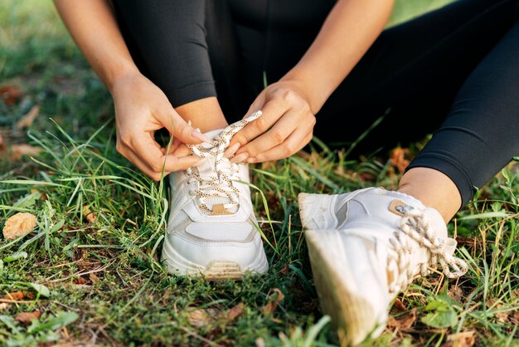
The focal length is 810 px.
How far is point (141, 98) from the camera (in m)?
0.859
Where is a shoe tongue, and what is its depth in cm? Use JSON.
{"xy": [213, 178], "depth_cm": 86.8}
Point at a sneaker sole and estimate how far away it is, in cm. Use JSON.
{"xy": [211, 267], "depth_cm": 80.5}
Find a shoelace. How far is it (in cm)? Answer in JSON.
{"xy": [219, 168], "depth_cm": 86.9}
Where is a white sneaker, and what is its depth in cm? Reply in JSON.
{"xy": [213, 216], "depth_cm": 84.3}
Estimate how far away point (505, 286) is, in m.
0.848
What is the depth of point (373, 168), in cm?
109.0
